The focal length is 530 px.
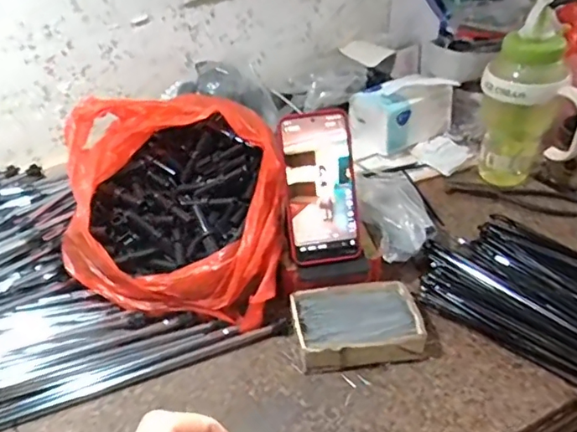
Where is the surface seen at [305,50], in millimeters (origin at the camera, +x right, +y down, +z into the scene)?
(30, -296, 966)

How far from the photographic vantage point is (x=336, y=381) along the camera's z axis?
541 millimetres

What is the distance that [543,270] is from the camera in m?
0.627

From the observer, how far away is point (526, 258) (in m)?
0.646

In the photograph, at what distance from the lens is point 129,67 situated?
82.3 cm

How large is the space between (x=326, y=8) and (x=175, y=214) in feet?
1.737

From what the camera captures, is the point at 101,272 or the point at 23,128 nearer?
the point at 101,272

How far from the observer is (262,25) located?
0.909 meters

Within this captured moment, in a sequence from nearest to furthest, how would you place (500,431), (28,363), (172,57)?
(500,431)
(28,363)
(172,57)

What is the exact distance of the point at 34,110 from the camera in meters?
0.785

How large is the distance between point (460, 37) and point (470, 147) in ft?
0.613

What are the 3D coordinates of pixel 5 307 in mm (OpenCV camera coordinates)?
(-325, 105, 593)

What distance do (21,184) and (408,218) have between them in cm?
55.1

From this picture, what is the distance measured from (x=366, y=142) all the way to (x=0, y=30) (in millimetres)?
556

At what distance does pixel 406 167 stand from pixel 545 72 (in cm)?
23.4

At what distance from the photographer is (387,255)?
0.632m

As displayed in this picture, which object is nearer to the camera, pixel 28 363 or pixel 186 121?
pixel 28 363

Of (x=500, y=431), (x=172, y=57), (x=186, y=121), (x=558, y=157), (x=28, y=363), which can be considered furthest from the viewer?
(x=172, y=57)

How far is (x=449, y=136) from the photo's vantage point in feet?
2.940

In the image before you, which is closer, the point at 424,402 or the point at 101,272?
the point at 424,402

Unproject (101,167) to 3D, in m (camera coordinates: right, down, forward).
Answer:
(-0.219, -0.057, 0.617)

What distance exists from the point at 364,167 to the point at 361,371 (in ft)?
1.204

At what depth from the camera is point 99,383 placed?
0.543 m
